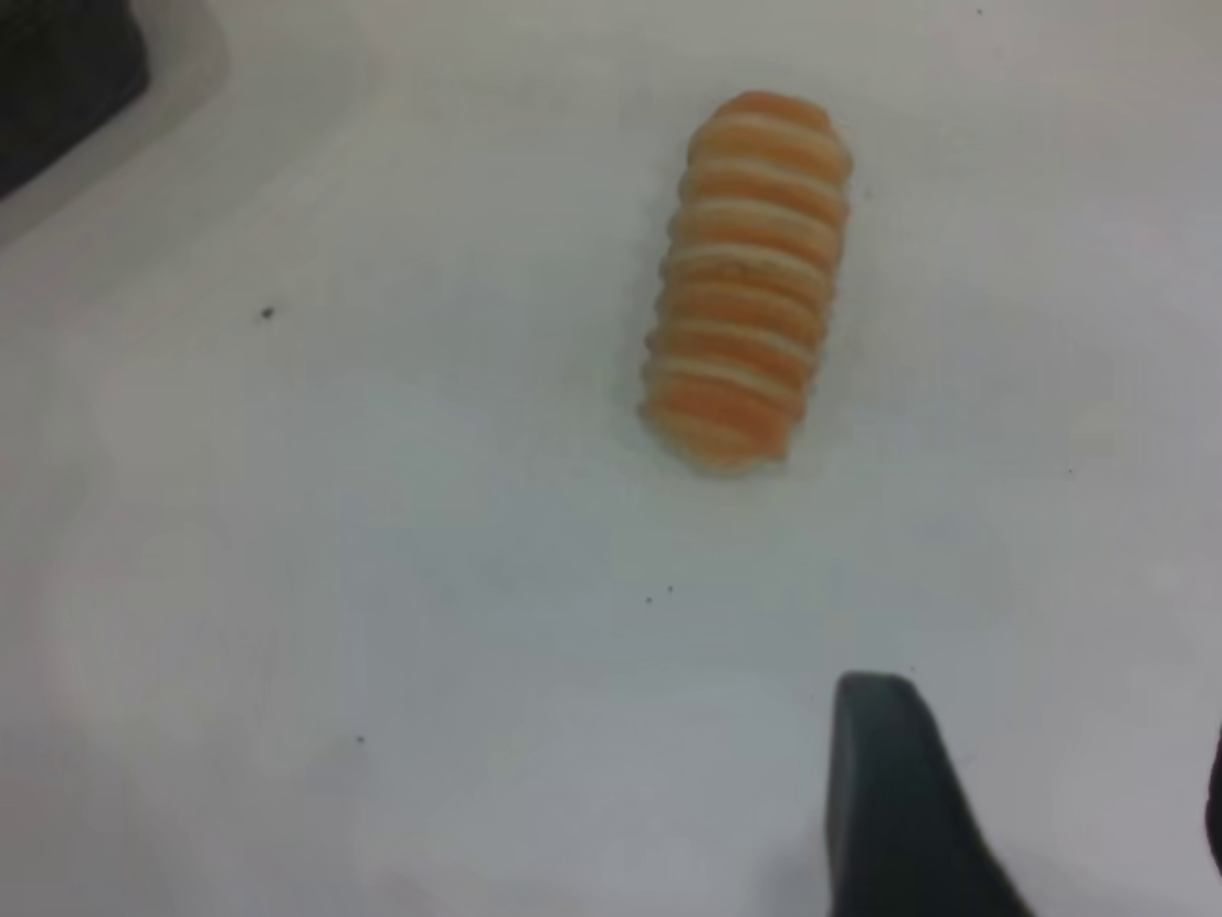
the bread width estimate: 0.062 metres.
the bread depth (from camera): 0.417 metres.
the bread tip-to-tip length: 0.147 metres.
